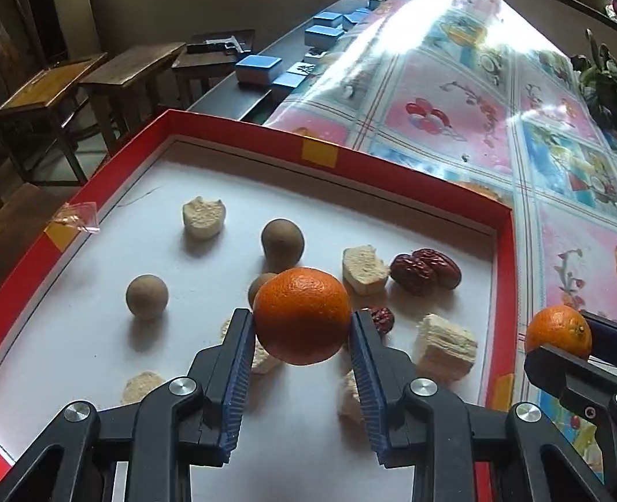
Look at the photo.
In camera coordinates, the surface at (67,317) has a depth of 16.9 centimeters.
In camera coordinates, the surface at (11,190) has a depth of 118.9 centimeters.
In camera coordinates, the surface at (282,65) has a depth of 33.3 centimeters.
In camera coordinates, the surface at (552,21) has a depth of 85.9 centimeters.
